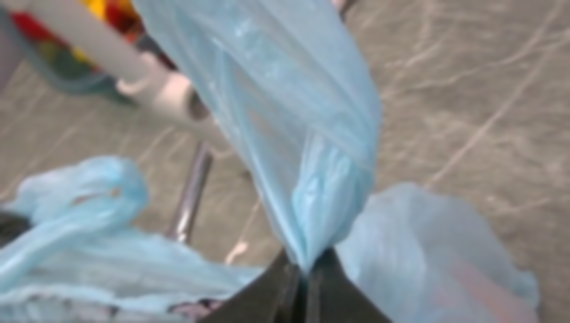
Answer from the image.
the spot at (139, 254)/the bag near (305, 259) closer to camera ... the bag near (305, 259)
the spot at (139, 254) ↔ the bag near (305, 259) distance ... 18.7 cm
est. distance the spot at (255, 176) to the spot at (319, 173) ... 1.8 cm
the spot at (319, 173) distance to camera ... 11.2 cm
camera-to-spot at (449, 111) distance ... 43.3 cm
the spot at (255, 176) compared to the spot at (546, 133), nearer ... the spot at (255, 176)
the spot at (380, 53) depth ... 49.3 cm
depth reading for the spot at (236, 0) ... 10.1 cm
